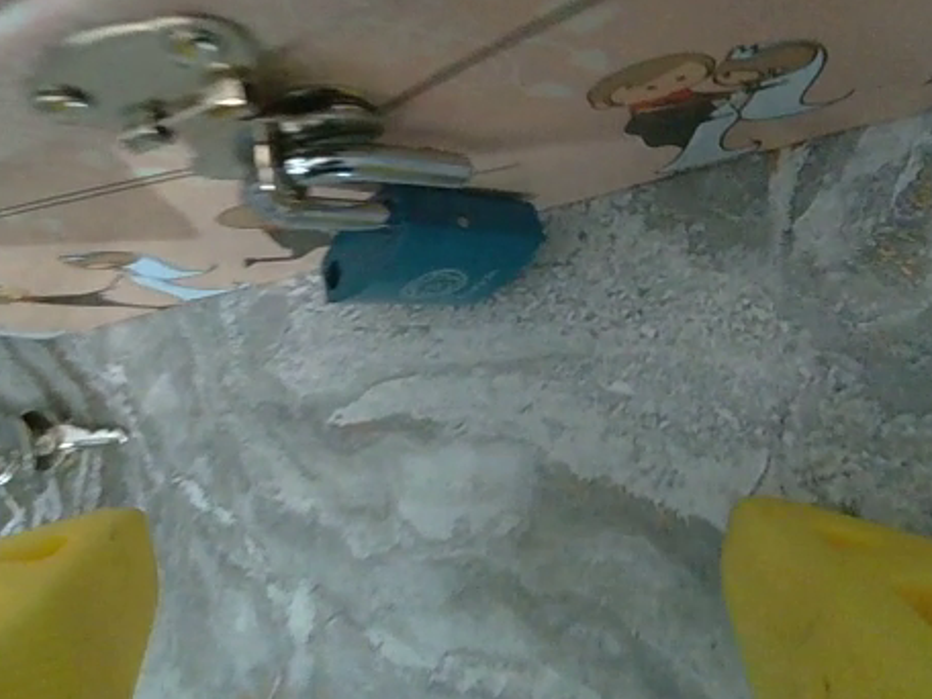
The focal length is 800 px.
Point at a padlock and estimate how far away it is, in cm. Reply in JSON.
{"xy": [432, 248], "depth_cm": 10.9}
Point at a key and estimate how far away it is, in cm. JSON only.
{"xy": [62, 438], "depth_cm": 17.2}
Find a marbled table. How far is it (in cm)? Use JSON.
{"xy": [591, 446], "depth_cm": 11.9}
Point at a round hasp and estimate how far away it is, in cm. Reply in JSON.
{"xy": [162, 86], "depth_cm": 7.3}
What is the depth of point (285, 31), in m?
0.07
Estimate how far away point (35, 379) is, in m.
0.18
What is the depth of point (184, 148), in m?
0.09
